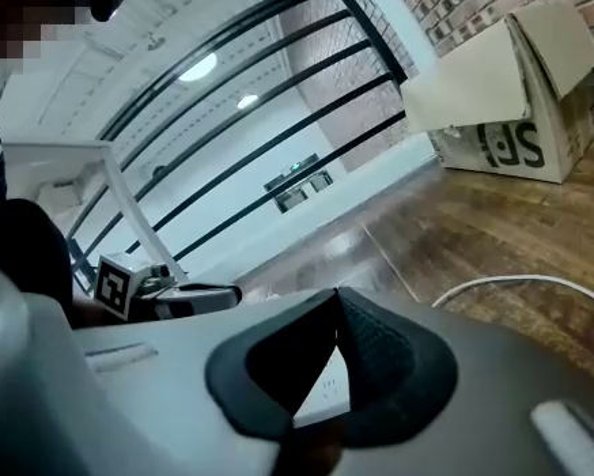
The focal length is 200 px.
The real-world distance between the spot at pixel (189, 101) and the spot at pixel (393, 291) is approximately 952 millimetres.
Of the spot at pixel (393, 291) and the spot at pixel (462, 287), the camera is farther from the spot at pixel (393, 291).
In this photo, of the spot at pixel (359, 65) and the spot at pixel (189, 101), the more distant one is the spot at pixel (359, 65).
